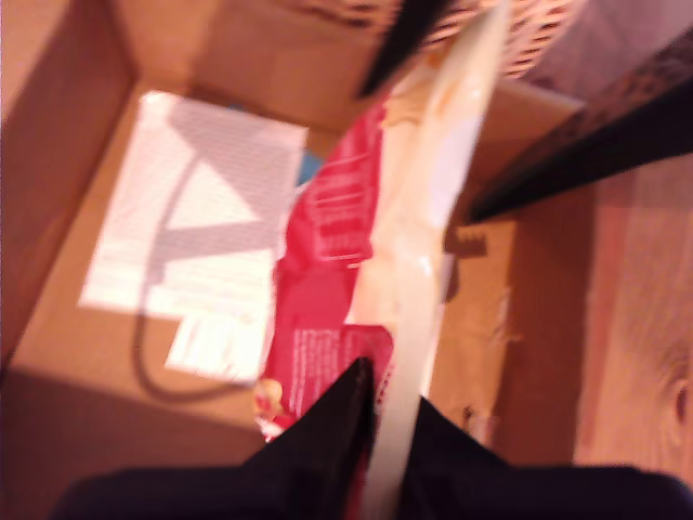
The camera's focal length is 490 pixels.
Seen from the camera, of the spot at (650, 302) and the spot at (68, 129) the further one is the spot at (650, 302).
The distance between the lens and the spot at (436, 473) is 7 centimeters.
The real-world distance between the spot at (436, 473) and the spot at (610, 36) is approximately 31 centimeters.
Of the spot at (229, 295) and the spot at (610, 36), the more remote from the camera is the spot at (610, 36).
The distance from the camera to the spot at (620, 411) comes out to 23 centimeters.
